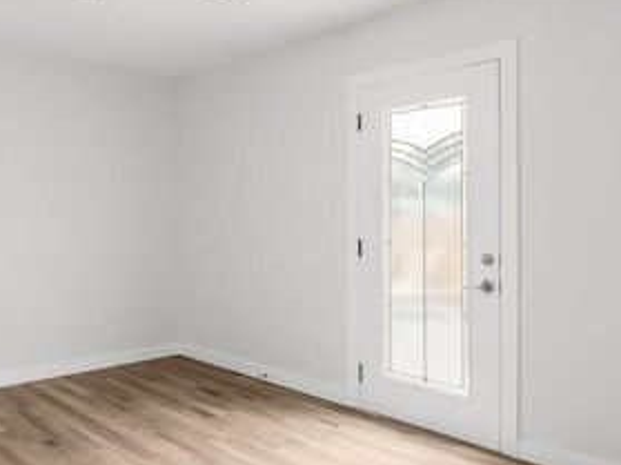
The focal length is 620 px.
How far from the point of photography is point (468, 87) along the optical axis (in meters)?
3.63

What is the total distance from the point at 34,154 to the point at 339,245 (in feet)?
8.38

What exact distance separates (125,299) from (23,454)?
87.3 inches

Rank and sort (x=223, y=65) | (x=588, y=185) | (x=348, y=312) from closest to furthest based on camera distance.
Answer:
(x=588, y=185), (x=348, y=312), (x=223, y=65)

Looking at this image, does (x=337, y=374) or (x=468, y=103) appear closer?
(x=468, y=103)

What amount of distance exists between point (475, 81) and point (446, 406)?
190cm

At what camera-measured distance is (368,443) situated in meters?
3.66

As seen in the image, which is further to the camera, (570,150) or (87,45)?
(87,45)

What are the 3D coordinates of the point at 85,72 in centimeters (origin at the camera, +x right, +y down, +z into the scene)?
(-194, -137, 509)

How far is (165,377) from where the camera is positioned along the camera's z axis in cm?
497

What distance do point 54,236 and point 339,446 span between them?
2.88 meters

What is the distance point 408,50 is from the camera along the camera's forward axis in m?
3.92

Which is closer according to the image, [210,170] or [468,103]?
[468,103]

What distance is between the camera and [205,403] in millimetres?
4304

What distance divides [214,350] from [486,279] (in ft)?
8.90

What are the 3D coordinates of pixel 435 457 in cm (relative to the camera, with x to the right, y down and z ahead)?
(65, 121, 348)

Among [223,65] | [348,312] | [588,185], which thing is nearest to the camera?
[588,185]

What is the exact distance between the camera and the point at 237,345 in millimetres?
5242

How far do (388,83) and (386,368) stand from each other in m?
1.85

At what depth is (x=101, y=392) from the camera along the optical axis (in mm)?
4494

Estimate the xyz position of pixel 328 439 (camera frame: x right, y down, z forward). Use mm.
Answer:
(84, 1211, 3713)

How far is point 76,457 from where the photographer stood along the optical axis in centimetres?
330

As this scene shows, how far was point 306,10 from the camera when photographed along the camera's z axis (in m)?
3.89
